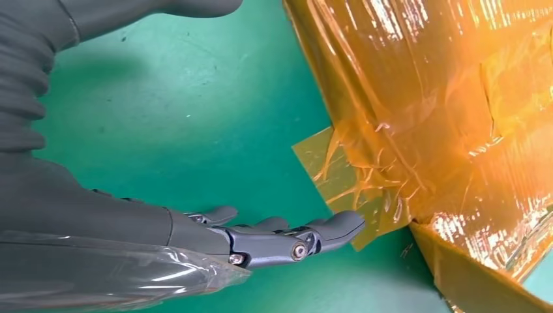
the camera and the yellow sheet at pixel 430,111 more than 0.7 meters apart? Return a boolean. false
the camera and the spot at pixel 402,213 more than 0.1 meters apart? Return a boolean. true
the camera and the spot at pixel 124,144 more than 0.4 meters apart? Return a boolean. false
the camera and the spot at pixel 255,174 more than 0.12 meters apart? Return a boolean. true
the camera and the spot at pixel 324,269 more than 0.6 meters apart? Return a boolean. false
the camera and the spot at pixel 247,150 more than 0.09 meters apart? Return a boolean. true
